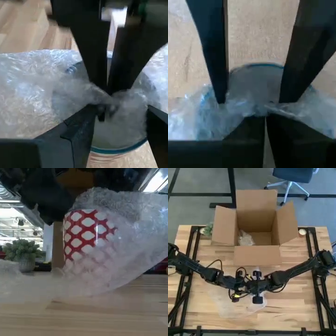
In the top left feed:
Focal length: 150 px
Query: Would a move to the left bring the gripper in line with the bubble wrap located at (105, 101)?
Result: yes
